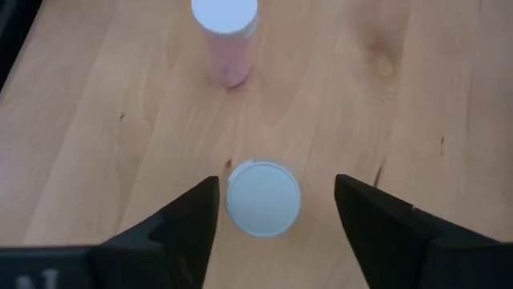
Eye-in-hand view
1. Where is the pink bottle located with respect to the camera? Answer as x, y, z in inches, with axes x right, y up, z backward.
(-0.4, 1.8, -3.7)
